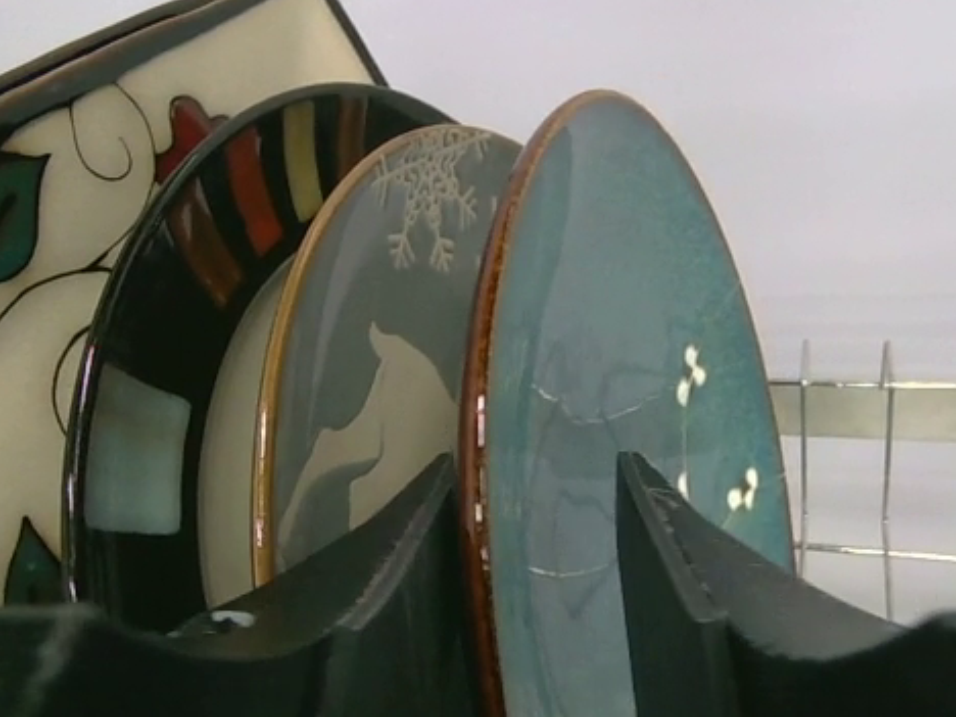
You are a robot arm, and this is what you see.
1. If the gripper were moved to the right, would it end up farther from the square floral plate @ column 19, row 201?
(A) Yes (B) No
A
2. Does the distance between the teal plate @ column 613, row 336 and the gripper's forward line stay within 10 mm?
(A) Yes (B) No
B
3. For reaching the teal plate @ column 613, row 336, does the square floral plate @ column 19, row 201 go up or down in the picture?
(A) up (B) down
B
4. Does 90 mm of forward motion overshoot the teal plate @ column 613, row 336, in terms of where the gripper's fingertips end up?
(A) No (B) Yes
B
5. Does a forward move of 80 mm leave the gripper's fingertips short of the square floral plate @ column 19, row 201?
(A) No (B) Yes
A
